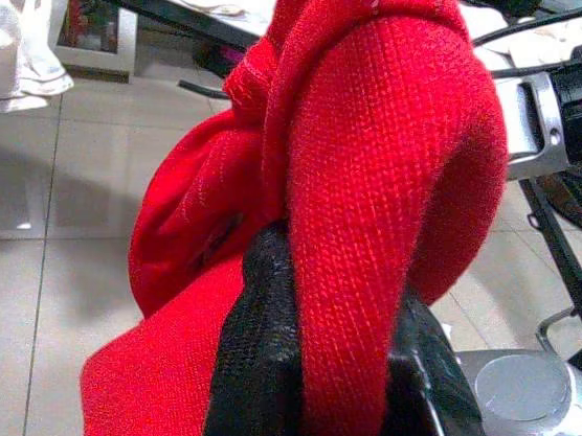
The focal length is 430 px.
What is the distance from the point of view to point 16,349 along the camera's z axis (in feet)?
2.593

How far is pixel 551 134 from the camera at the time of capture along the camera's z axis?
0.713ft

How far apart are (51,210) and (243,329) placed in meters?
1.128

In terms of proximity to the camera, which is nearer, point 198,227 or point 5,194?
point 198,227

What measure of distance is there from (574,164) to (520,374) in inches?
6.40

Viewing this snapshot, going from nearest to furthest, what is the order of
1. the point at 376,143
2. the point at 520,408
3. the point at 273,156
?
the point at 376,143
the point at 273,156
the point at 520,408

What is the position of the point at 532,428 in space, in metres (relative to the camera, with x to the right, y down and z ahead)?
(0.155, 0.135, 0.281)

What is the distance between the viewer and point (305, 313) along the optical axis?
0.059 meters

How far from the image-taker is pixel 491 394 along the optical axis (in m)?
0.303

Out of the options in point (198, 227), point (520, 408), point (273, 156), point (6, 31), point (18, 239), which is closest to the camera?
point (273, 156)

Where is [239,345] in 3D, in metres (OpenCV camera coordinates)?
(-0.007, 0.018, 0.061)

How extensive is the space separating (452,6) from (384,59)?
0.014m

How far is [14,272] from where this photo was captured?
2.912 feet

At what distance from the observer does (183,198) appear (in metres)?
0.135

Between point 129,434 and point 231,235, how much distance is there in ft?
0.196

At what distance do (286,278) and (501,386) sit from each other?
11.97 inches

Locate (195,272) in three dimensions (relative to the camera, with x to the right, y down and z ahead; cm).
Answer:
(-3.4, 1.9, 15.3)

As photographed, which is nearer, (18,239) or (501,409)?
(501,409)

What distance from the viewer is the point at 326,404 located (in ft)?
0.187

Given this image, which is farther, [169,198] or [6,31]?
[6,31]

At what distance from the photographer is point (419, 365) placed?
5.9 centimetres

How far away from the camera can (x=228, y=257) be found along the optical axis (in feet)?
0.445

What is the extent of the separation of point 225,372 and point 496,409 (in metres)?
0.298
